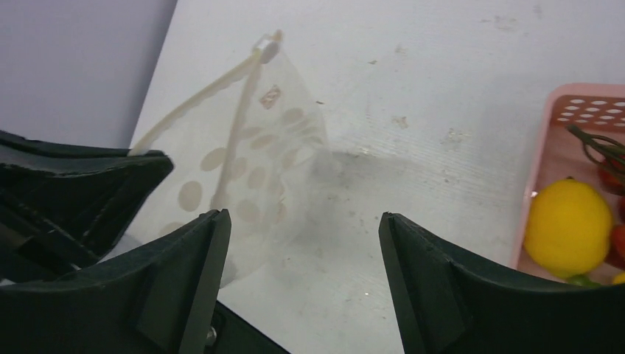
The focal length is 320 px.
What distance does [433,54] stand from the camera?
405 millimetres

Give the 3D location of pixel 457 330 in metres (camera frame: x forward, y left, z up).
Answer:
(0.074, -0.034, -0.036)

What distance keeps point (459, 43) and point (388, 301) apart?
331mm

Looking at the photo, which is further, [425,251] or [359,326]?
[359,326]

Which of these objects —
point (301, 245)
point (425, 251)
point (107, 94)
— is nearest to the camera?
point (425, 251)

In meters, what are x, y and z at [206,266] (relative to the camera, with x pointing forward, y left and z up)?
(0.117, 0.038, -0.033)

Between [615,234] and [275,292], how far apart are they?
15.30 inches

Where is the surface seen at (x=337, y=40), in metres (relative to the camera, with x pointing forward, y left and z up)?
(0.470, -0.040, 0.200)

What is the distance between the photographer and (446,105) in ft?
1.284

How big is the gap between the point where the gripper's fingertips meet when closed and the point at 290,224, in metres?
0.326

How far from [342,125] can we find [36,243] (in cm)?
35.9

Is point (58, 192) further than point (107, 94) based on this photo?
No

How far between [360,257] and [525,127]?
9.62 inches

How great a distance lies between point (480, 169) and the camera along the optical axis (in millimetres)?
367

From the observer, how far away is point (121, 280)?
66mm

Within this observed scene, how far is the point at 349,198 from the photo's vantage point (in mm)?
434

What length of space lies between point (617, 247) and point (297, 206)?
0.343 meters

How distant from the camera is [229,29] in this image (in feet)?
1.870

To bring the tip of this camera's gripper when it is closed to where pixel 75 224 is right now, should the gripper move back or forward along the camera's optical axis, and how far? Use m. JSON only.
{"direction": "forward", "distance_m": 0.030}

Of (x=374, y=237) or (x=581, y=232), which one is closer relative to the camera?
(x=581, y=232)

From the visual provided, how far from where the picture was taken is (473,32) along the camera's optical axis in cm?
38.6

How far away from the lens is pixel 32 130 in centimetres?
53.7

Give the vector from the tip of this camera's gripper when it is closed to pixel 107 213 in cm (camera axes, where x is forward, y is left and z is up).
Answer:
(4.5, 12.1, -0.4)

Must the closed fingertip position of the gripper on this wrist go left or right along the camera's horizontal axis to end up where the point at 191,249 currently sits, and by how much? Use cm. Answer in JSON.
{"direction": "left", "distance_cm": 3.5}

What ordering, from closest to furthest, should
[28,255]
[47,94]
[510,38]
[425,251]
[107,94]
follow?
[425,251] → [28,255] → [510,38] → [47,94] → [107,94]

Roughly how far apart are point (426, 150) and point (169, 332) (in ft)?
1.204

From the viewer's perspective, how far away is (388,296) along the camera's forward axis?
397 millimetres
